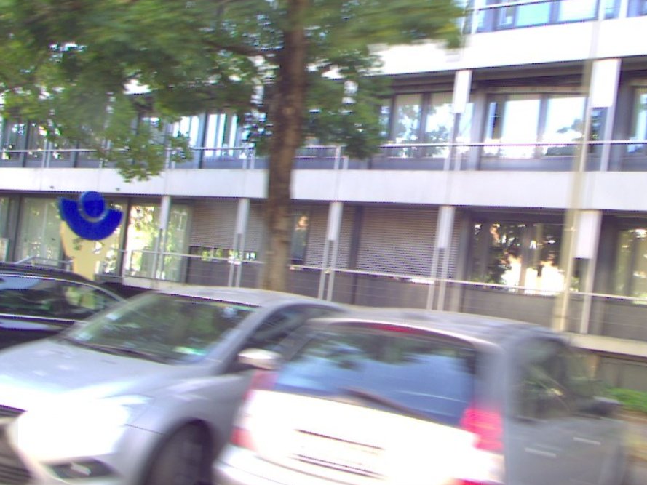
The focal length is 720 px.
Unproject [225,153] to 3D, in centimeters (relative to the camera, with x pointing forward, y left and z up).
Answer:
(2665, 339, 299)

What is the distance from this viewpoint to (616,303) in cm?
1721

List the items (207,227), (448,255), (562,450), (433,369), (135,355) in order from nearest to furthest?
(433,369) < (562,450) < (135,355) < (448,255) < (207,227)

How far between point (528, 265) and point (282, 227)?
30.7ft

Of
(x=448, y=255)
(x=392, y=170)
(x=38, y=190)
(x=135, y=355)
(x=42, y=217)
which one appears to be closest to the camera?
(x=135, y=355)

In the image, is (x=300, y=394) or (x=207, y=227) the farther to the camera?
(x=207, y=227)

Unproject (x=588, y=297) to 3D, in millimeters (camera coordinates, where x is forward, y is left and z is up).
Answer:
(16490, -6312, -1221)

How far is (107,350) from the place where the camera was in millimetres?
5392

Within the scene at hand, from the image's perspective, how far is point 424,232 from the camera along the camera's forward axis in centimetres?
2089

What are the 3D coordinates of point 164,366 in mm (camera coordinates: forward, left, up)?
(5005, 1073, -825)

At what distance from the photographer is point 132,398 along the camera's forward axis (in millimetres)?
4398

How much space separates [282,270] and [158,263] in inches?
605

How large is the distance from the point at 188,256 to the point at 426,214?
9.90m

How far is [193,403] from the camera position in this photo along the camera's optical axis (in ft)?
15.2

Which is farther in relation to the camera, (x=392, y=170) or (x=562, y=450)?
(x=392, y=170)

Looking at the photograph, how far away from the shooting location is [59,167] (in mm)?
32676

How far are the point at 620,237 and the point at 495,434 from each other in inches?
634

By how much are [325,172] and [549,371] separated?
2006cm

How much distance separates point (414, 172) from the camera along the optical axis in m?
20.0

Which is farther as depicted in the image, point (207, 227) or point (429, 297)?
point (207, 227)

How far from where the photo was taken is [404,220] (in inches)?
840

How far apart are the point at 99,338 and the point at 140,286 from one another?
2113cm

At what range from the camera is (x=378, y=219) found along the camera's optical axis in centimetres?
2199
